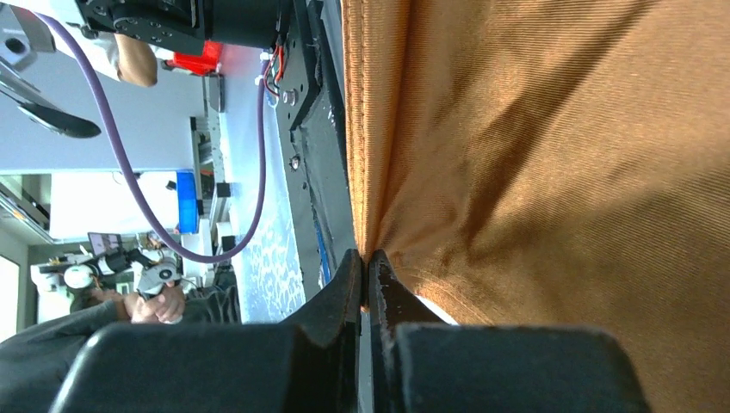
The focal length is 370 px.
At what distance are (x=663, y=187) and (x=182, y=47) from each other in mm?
323

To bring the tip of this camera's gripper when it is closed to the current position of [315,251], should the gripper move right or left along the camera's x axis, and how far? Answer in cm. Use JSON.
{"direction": "left", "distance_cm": 4.2}

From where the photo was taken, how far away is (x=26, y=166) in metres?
1.78

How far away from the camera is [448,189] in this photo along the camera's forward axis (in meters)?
0.15

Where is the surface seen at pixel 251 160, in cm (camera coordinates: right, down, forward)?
(-16.1, -7.0, 51.4)

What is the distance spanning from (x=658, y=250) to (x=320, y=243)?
0.22 meters

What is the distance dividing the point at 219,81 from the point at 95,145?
1.61 m

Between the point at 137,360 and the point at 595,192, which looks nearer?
the point at 137,360

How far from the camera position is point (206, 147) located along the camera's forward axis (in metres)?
2.15

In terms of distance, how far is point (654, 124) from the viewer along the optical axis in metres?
0.10

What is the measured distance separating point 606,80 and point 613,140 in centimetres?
1.7

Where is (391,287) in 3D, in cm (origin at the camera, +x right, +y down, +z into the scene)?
(0.6, 2.1, 10.1)

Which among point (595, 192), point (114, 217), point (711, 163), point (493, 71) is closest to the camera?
point (711, 163)

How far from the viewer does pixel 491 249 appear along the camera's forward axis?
5.74 inches

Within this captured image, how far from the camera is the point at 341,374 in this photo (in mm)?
50

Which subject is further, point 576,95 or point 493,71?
point 493,71

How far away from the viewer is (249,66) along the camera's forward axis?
501 millimetres

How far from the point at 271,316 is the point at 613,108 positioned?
1.445 feet

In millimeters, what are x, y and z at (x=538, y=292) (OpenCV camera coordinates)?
(60, 29, 130)

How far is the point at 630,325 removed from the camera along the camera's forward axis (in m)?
0.10

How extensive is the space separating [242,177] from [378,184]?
520mm

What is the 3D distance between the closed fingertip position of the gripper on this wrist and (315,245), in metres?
0.16

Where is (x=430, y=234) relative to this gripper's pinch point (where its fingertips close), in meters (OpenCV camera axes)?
(0.027, -0.009, 0.005)

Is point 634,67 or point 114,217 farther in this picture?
point 114,217

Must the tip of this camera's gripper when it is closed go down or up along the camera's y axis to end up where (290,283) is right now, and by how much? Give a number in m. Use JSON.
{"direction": "down", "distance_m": 0.054}

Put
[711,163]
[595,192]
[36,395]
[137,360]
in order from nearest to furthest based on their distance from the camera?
1. [137,360]
2. [711,163]
3. [595,192]
4. [36,395]

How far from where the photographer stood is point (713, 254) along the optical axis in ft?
0.28
